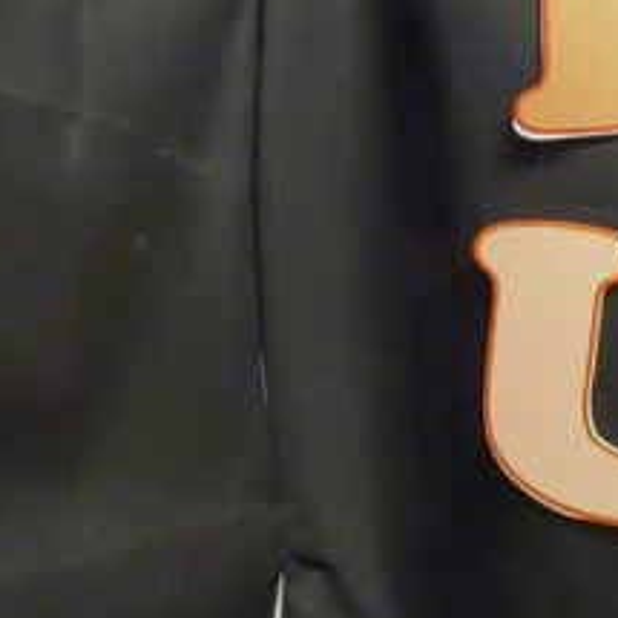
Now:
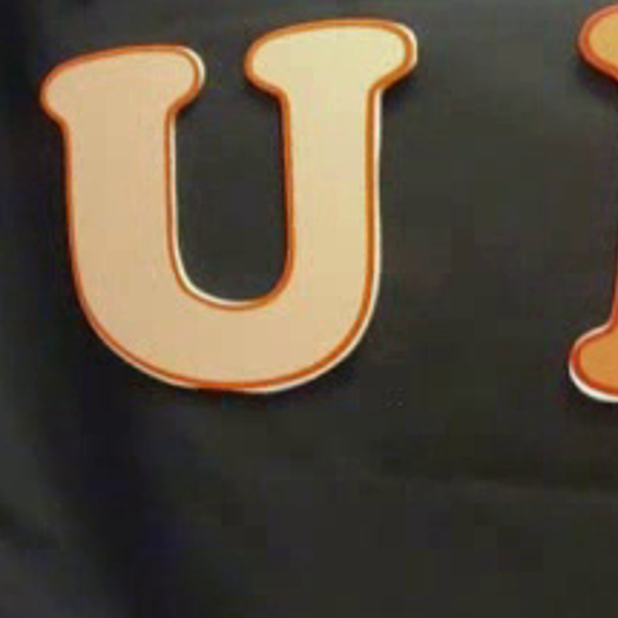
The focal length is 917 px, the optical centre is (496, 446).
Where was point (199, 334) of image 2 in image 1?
[599, 477]
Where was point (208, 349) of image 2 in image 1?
[605, 490]
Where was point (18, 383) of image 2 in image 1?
[376, 482]
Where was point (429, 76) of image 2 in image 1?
out of view
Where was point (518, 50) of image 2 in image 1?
out of view
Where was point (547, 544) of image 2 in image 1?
out of view
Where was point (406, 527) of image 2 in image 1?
out of view
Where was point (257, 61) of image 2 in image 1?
out of view
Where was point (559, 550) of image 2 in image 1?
out of view
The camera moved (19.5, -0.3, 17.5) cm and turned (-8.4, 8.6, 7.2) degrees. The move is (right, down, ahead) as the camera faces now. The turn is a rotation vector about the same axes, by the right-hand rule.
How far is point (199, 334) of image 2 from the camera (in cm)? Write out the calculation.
In image 1: (599, 477)
Lens distortion: too large to triangulate
Estimated depth ≈ 68.2 cm
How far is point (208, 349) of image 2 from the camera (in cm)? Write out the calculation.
In image 1: (605, 490)
Lens distortion: too large to triangulate
Estimated depth ≈ 68.3 cm
